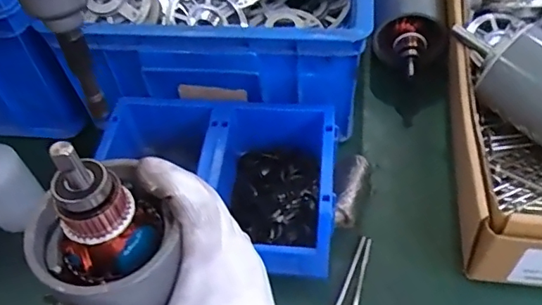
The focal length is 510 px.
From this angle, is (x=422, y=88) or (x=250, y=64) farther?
(x=422, y=88)

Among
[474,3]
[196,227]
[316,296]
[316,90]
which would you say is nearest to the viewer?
[196,227]

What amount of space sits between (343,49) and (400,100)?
166 mm

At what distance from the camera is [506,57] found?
47.4 centimetres

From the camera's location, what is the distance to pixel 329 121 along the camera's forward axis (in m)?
0.468

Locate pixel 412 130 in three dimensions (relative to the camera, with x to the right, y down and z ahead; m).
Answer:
(0.154, -0.024, 0.553)

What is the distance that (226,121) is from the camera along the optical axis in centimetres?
48.0

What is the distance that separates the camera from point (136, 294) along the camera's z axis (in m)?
0.260

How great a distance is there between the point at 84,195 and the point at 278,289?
249mm

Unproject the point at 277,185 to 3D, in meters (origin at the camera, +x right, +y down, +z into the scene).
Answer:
(0.007, 0.033, 0.507)

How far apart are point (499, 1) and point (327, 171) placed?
0.301 meters

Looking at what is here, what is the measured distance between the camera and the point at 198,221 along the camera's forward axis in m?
0.253

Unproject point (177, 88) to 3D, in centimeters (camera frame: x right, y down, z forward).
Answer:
(-9.5, -6.5, 51.1)

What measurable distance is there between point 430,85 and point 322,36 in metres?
0.205

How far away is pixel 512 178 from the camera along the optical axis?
17.91 inches

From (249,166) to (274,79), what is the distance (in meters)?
0.097

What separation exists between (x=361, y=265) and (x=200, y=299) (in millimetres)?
226

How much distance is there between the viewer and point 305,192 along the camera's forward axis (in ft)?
1.630

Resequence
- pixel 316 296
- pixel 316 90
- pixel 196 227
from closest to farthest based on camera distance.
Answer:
pixel 196 227, pixel 316 296, pixel 316 90

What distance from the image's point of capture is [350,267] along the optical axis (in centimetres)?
44.9

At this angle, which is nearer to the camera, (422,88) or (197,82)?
(197,82)

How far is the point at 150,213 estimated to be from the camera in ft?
0.939
